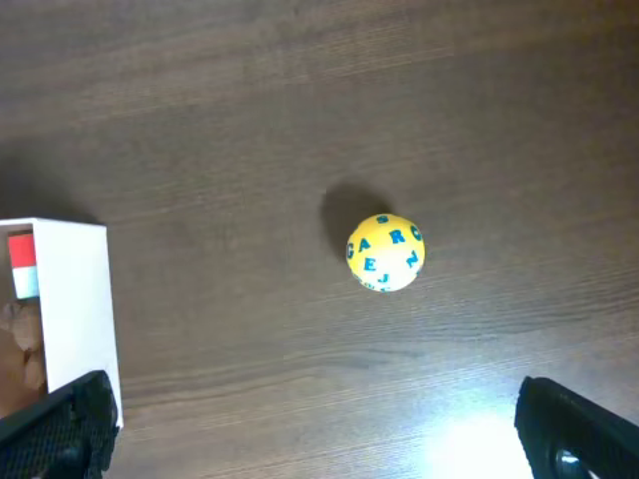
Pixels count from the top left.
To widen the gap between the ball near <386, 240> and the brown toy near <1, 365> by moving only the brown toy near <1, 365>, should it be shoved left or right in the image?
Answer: Left
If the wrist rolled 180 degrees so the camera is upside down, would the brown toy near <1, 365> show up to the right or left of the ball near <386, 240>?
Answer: Right
